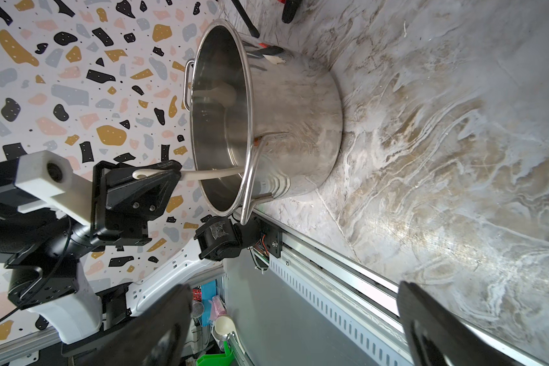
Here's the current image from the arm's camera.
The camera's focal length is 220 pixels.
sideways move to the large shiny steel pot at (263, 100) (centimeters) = left by 4
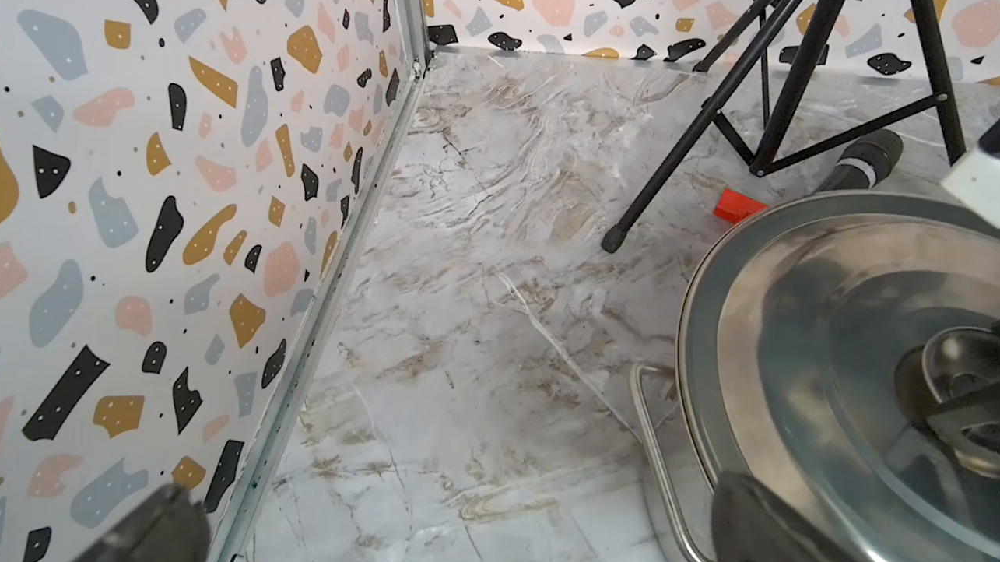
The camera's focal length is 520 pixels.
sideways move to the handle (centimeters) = right by 11
